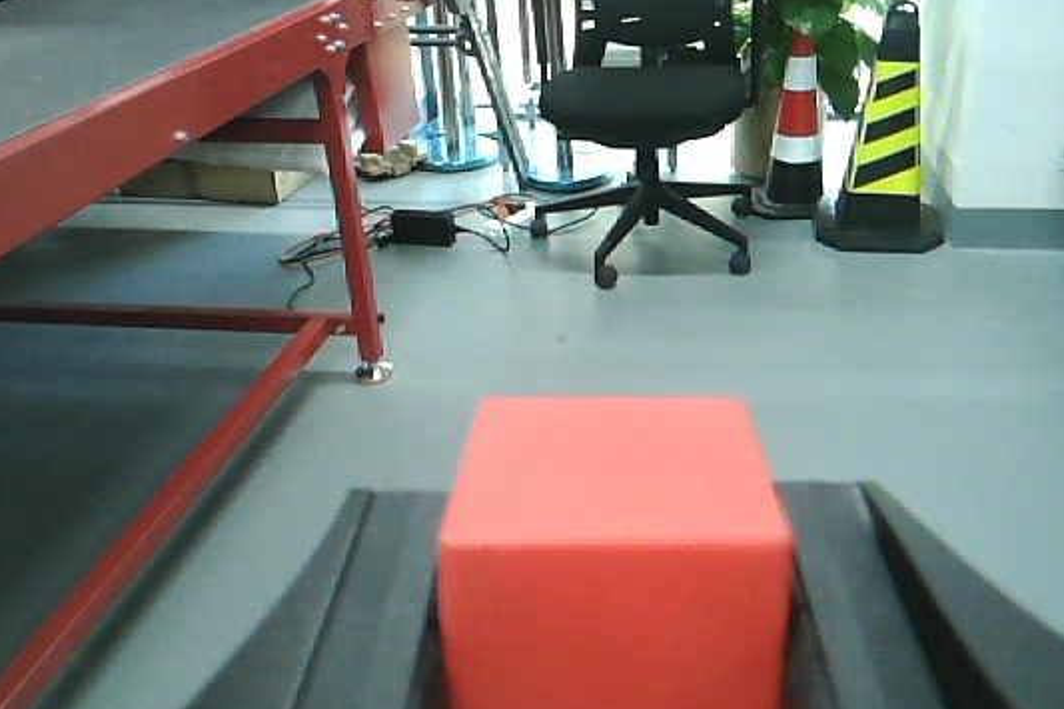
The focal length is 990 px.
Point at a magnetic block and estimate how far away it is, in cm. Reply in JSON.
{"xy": [615, 574], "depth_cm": 8.5}
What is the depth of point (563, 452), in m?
0.098
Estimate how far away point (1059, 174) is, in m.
2.431
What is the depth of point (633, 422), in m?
0.104
